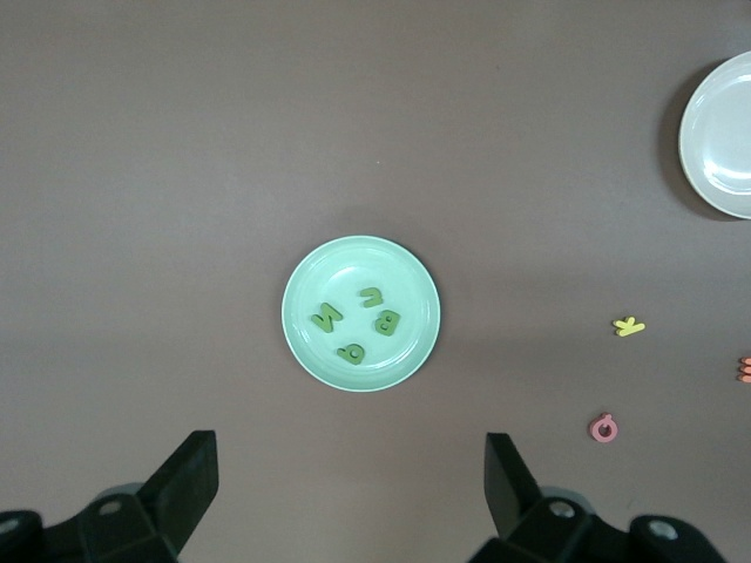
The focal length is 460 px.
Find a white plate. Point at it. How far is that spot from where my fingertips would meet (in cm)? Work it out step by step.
Where the fingertips would meet: pixel (350, 458), depth ≈ 16.4 cm
White plate: pixel (722, 134), depth ≈ 54.9 cm
Ahead = object depth - fingertip depth = 54.9 - 16.4 = 38.5 cm
Right of the fingertips ≈ 42.8 cm
Down from the fingertips ≈ -24.8 cm
Distance = √(ahead² + right² + down²) = √(38.5² + 42.8² + (-24.8)²) = 62.7 cm
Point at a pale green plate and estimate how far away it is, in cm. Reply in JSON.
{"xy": [306, 353], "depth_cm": 58.9}
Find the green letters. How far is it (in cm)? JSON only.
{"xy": [388, 320], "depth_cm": 58.9}
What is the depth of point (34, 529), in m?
0.10
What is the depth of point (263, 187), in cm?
58.5
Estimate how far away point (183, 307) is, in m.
0.60
